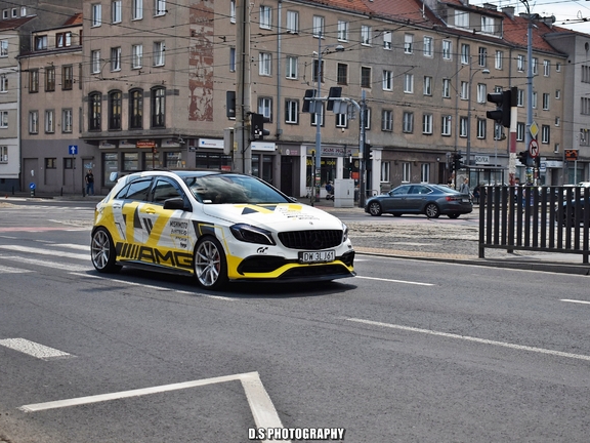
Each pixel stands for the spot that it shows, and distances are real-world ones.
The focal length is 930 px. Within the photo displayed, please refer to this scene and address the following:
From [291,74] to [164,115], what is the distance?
9.01 metres

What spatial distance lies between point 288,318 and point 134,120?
50549 mm

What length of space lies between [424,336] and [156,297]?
3766 millimetres

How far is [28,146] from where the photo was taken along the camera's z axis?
223 feet

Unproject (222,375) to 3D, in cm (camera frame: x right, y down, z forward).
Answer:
(-50, 107, 645)

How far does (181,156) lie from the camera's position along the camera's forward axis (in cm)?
5510

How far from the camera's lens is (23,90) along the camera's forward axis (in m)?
68.7

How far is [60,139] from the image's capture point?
64956 mm

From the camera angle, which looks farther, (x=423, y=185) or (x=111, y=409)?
(x=423, y=185)

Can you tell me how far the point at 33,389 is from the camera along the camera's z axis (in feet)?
20.2

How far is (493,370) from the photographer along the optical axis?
664 centimetres

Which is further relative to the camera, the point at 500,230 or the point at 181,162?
the point at 181,162

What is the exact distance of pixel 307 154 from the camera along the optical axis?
60499mm

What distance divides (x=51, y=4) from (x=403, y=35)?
27619 millimetres

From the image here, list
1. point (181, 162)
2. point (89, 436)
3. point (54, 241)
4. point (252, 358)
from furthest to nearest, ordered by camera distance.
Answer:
point (181, 162), point (54, 241), point (252, 358), point (89, 436)

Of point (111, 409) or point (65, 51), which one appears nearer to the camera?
point (111, 409)

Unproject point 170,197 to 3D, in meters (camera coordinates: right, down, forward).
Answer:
(-1.65, -0.32, 12.31)

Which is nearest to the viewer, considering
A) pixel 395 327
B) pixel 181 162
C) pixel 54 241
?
pixel 395 327

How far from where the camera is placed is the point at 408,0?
6905 cm

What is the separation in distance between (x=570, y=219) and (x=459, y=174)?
5492 cm

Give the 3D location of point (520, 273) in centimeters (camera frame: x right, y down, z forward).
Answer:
(338, 78, 1389)

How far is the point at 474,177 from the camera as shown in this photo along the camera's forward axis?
7205 centimetres

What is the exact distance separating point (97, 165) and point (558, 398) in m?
58.0
